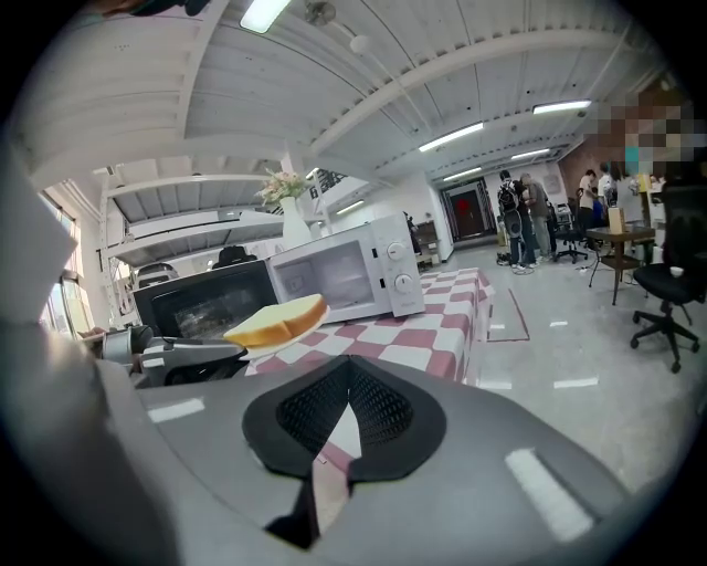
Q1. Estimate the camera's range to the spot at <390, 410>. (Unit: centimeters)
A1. Roughly 6.6 centimeters from the viewpoint.

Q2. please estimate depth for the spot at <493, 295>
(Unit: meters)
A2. It's 0.623 meters away.

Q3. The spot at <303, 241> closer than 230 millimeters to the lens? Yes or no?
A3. no

